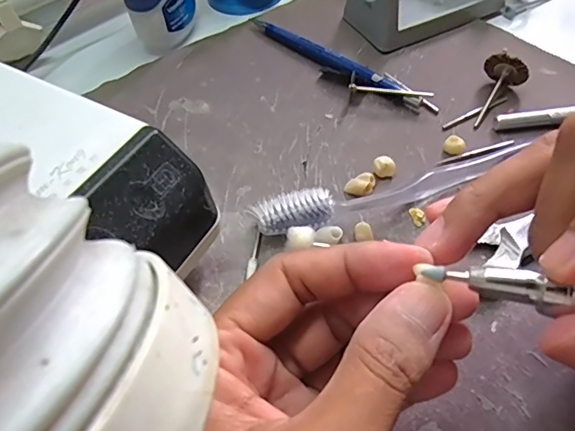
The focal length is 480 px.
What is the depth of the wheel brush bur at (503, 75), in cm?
25.8
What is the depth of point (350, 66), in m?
0.291
